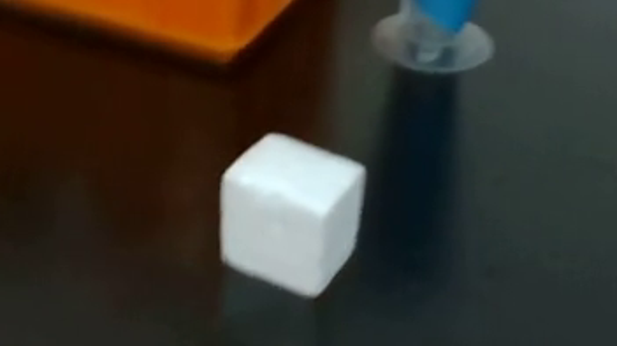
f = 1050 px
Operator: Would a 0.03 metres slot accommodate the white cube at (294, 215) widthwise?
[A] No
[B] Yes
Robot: [A]
